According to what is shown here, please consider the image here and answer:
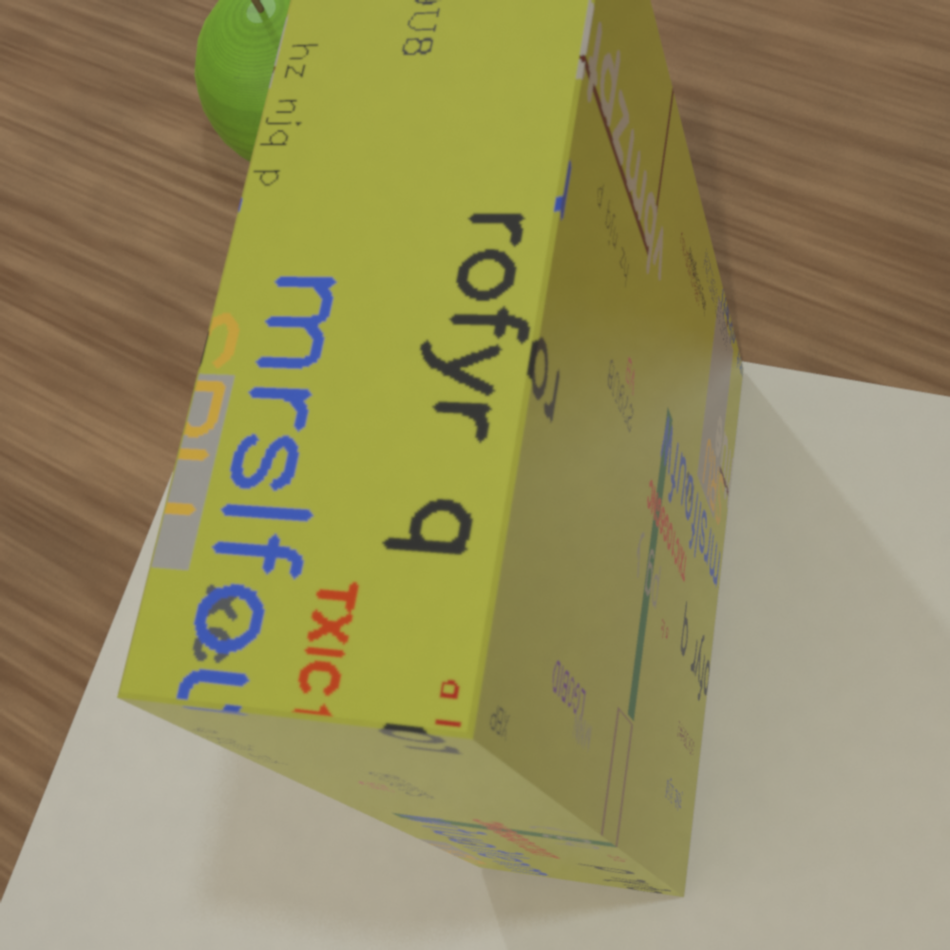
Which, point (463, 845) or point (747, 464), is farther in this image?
point (747, 464)

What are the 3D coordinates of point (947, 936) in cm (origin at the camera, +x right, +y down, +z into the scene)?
(11.9, 11.6, 36.7)

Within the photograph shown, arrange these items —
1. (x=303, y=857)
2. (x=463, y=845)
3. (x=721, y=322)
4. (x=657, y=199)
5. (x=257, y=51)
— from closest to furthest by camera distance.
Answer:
1. (x=657, y=199)
2. (x=463, y=845)
3. (x=721, y=322)
4. (x=303, y=857)
5. (x=257, y=51)

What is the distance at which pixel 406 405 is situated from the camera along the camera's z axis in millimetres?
226

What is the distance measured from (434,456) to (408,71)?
0.238ft

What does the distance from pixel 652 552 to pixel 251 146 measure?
9.07 inches

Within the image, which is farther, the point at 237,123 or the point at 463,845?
the point at 237,123

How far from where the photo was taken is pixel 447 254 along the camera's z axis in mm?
234

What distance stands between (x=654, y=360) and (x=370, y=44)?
3.69 inches

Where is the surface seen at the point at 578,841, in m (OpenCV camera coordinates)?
(0.021, 0.076, 0.303)

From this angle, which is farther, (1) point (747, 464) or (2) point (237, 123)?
(2) point (237, 123)

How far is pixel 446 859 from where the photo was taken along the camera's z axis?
0.409 metres

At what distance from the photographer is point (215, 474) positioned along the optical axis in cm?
23.1

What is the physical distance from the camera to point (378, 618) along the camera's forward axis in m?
0.214

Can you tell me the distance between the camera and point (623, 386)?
0.283 metres

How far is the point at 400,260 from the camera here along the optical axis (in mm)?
236

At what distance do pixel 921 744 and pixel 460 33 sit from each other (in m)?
0.233

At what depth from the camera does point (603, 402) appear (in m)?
0.268

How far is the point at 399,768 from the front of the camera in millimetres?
244

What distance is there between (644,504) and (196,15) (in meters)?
0.340

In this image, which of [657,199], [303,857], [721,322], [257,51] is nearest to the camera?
[657,199]

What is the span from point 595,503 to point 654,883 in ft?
0.460

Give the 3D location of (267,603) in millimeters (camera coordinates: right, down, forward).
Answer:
(-31, 19, 220)
